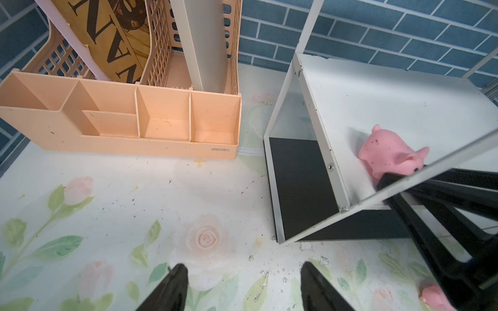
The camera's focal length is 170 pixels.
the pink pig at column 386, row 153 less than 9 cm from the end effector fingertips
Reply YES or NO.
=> NO
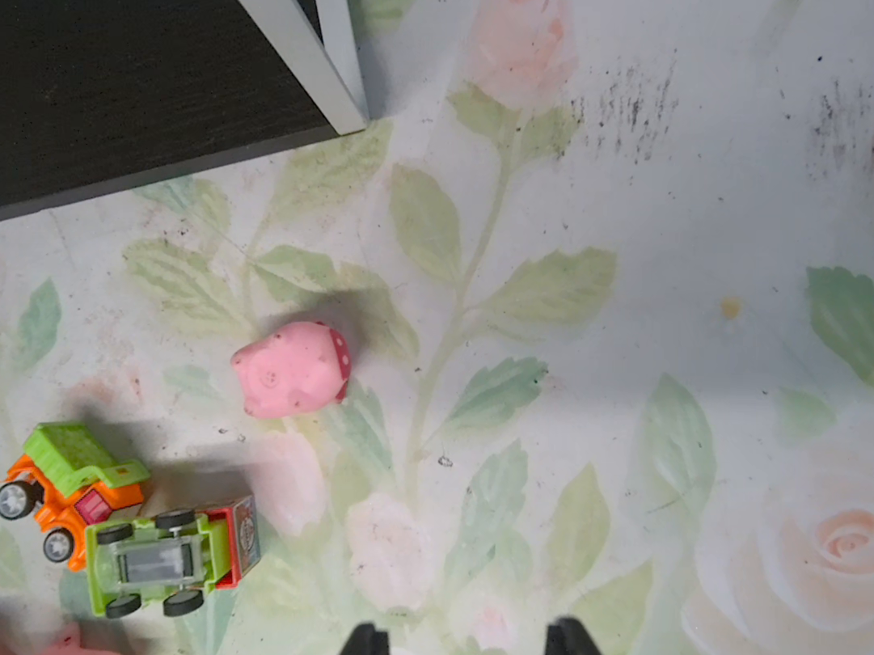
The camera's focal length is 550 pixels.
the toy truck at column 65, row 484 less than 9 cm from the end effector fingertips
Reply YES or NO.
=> NO
